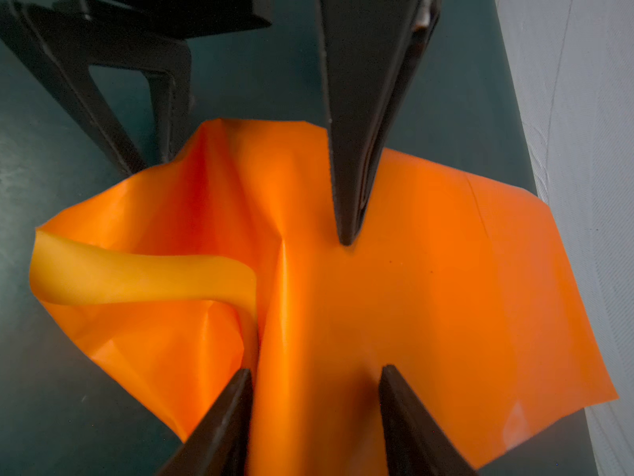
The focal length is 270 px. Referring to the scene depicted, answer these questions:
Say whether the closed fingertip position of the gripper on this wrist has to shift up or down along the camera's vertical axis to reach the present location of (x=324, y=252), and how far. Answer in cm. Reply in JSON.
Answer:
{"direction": "up", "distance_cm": 4.5}

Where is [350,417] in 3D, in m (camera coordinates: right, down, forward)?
(0.010, 0.053, 0.085)

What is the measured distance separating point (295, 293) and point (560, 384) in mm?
185

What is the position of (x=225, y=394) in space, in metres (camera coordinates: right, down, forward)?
(-0.028, 0.045, 0.081)

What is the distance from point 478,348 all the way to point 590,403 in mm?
103

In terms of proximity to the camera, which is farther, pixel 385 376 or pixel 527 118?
pixel 527 118

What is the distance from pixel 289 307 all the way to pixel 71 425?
0.377 feet

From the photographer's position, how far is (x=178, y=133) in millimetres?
125

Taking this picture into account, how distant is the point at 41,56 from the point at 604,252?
0.526 metres

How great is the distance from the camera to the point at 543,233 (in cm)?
19.3

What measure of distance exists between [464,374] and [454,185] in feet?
0.303

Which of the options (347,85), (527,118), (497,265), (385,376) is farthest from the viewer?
(527,118)

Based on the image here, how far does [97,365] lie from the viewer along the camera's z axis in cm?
11.8

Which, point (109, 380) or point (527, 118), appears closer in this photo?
point (109, 380)

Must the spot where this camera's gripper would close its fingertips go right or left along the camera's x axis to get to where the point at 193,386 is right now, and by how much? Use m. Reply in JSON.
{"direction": "left", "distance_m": 0.052}

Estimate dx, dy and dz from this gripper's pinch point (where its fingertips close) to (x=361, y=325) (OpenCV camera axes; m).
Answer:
(0.020, -0.020, 0.003)

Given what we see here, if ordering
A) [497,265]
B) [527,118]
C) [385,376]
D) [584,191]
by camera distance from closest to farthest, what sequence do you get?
[385,376] < [497,265] < [584,191] < [527,118]

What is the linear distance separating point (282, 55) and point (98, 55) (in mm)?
150

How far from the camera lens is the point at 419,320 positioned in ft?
0.387

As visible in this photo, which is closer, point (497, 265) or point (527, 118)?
point (497, 265)

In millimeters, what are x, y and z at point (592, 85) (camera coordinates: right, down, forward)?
(376, -195, 376)

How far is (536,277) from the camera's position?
7.04 inches

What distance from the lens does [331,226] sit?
0.101m

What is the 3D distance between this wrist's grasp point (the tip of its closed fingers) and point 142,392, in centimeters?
7.2

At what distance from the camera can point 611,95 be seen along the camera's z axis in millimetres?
359

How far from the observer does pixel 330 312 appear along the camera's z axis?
9.1cm

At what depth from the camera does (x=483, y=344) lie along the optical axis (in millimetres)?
141
